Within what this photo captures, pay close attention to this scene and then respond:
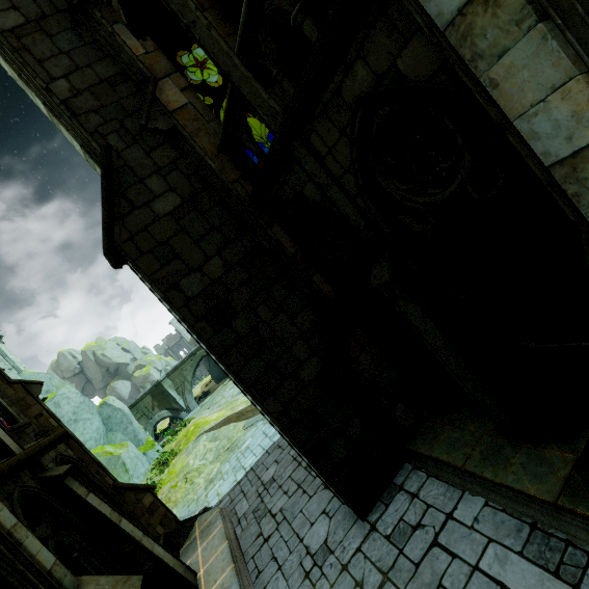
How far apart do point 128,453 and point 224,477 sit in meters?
9.87

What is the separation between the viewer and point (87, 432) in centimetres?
2076

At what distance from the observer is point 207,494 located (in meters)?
14.0

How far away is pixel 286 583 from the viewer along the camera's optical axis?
709 cm

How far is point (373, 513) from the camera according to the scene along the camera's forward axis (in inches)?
275

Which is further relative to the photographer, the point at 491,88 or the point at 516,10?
the point at 491,88

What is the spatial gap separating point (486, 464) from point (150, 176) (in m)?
8.35

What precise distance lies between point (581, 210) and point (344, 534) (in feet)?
24.1

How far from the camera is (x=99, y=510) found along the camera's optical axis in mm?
8106

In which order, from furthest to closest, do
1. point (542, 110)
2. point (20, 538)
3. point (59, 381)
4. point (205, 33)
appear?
point (59, 381) → point (20, 538) → point (205, 33) → point (542, 110)

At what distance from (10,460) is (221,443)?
11690mm

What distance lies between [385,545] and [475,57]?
24.3ft

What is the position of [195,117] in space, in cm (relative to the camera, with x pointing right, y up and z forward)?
(-218, 387, 726)

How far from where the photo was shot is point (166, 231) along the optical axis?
22.2 ft

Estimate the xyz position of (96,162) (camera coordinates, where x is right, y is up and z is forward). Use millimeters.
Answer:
(-4069, 2691, 6716)

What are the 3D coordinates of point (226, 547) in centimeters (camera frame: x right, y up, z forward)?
(-189, -702, 915)

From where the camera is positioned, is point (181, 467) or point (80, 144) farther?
point (181, 467)

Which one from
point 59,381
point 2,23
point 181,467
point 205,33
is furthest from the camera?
point 59,381

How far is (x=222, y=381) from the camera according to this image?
36.8 meters

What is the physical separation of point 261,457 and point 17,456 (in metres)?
8.15

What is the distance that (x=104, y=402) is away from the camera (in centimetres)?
2276

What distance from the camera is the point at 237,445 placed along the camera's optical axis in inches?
647

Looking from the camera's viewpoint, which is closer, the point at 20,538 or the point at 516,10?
the point at 516,10
